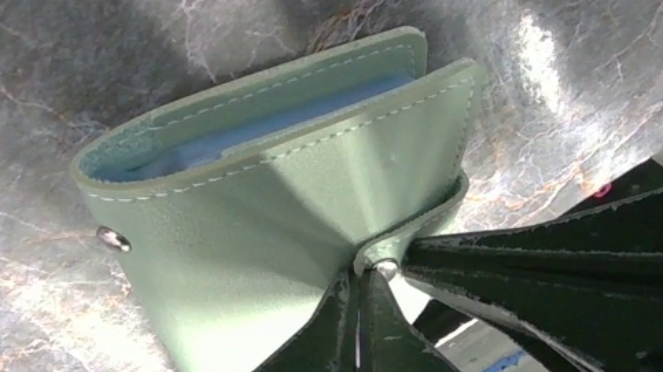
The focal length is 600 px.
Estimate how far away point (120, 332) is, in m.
0.150
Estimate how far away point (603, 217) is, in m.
0.109
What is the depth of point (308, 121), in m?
0.110
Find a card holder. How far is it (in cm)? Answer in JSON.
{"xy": [277, 177], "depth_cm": 11.2}
